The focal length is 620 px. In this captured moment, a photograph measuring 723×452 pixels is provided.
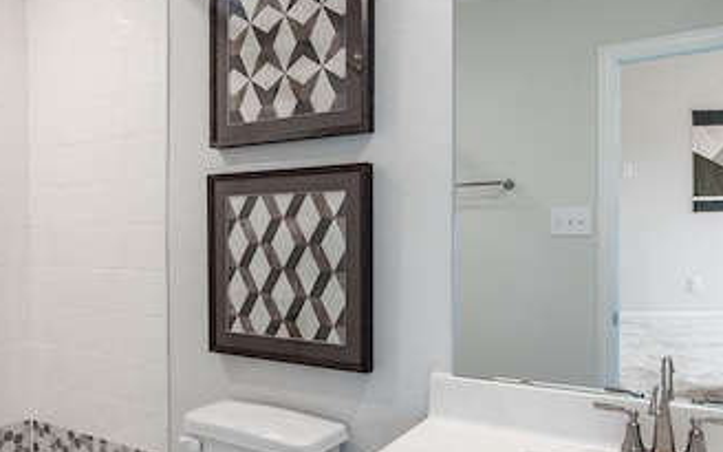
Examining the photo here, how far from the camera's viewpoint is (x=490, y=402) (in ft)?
4.89

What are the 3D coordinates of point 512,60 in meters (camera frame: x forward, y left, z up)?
(1.55, -0.35, 0.39)

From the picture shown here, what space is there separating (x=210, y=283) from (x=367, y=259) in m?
0.55

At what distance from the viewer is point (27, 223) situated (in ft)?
7.82

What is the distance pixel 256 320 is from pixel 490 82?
92 cm

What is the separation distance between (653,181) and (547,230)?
24 cm

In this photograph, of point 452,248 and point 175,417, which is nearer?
point 452,248

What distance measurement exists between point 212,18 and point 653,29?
3.98ft

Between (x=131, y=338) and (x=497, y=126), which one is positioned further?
(x=131, y=338)

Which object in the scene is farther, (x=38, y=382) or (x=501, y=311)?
(x=38, y=382)

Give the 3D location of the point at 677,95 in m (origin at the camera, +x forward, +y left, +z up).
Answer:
(1.40, -0.67, 0.27)

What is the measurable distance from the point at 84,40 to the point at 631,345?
6.75ft

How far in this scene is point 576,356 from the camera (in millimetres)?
1456

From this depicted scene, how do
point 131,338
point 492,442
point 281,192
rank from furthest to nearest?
point 131,338 > point 281,192 > point 492,442

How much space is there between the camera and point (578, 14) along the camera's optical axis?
1499 mm

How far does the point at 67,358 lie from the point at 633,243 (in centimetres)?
197

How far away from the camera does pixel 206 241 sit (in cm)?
194

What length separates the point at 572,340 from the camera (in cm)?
147

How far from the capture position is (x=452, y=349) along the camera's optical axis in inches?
60.8

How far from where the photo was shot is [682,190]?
141cm

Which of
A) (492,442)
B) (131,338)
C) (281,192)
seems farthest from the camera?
(131,338)

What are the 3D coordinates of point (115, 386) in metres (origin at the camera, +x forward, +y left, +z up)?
(2.13, 0.89, -0.58)

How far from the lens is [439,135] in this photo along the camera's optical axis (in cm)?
157
